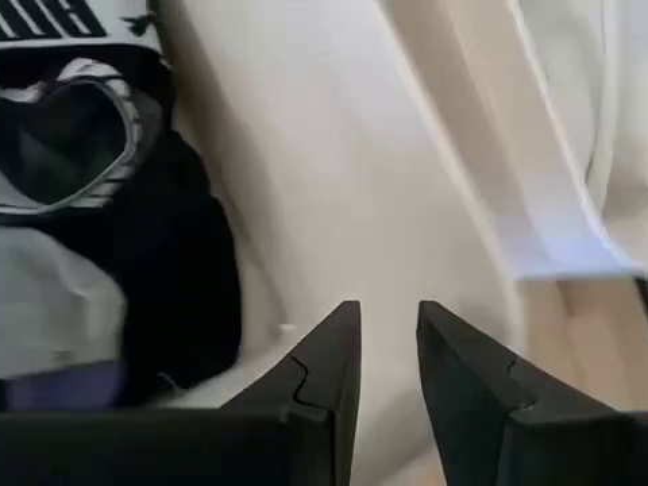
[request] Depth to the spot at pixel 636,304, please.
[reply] 38.4 centimeters.
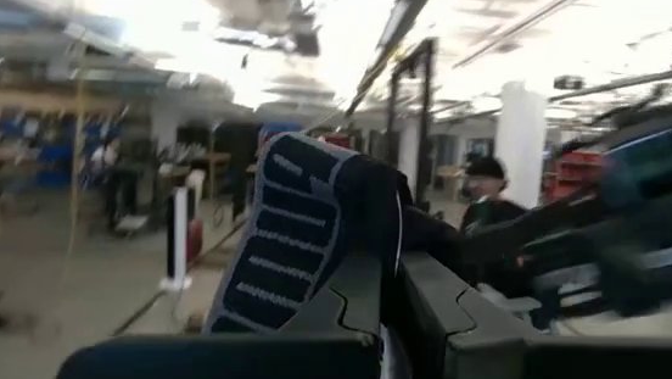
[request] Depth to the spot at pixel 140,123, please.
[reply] 532.4 centimeters.
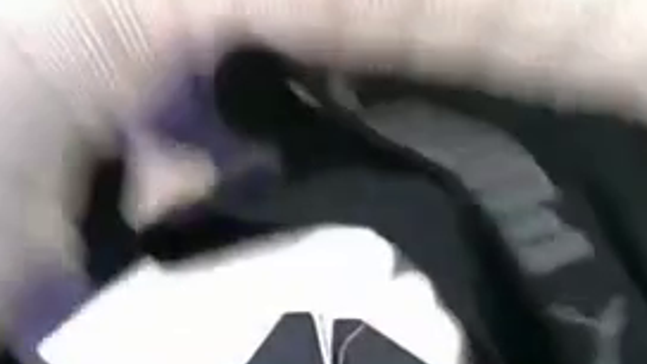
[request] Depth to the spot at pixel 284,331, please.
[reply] 9.5 centimeters.
